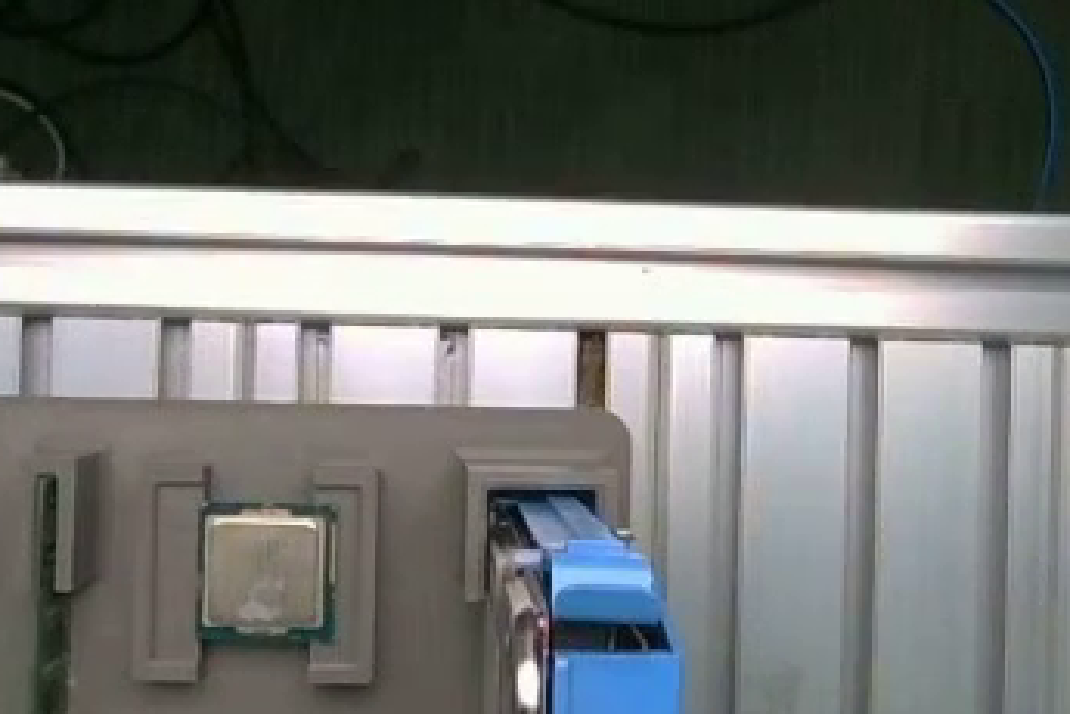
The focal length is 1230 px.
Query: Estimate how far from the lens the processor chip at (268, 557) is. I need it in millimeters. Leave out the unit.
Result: 332
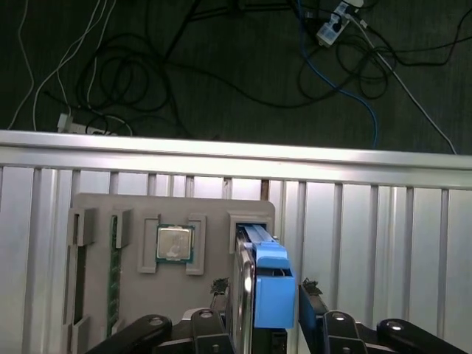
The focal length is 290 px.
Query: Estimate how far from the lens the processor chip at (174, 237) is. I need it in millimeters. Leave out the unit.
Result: 288
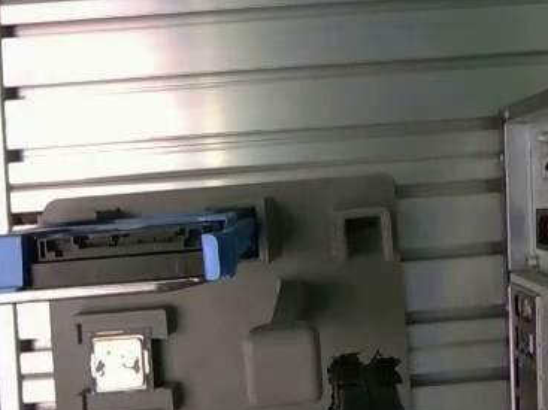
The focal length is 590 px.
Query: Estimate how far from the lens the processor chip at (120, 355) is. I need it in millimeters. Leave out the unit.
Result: 349
